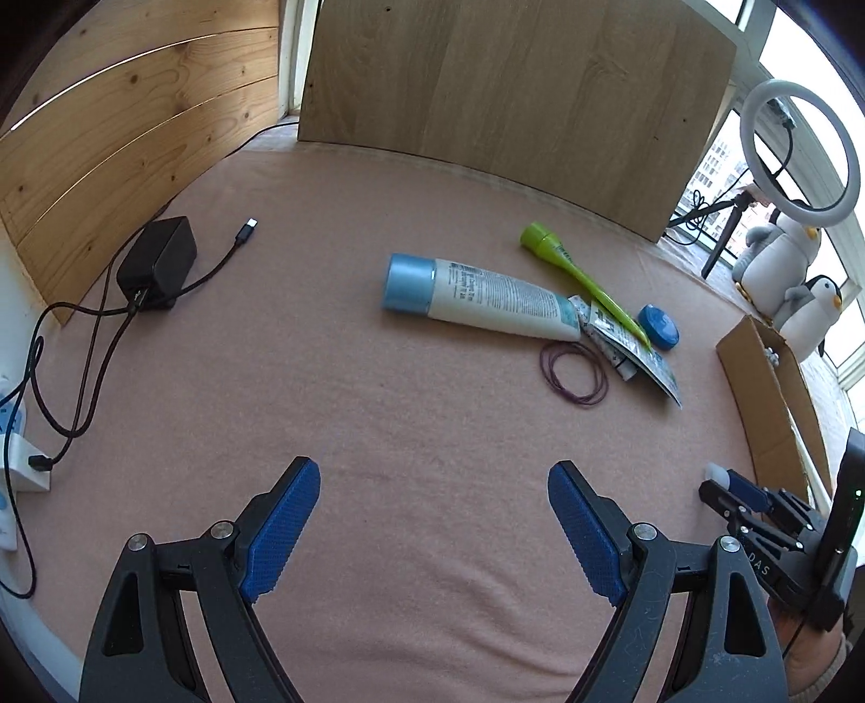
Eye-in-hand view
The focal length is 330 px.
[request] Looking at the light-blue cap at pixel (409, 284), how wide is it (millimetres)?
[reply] roughly 29 mm
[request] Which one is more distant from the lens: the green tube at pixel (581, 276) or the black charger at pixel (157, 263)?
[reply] the green tube
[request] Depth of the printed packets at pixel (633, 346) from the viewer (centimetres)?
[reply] roughly 22.2 cm
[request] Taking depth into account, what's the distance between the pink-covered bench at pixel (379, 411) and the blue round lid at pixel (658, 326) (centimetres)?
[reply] roughly 26.4 cm
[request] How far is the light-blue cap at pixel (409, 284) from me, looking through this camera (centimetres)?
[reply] roughly 19.6 cm
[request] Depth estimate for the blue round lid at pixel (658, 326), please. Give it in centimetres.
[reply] roughly 26.1 cm
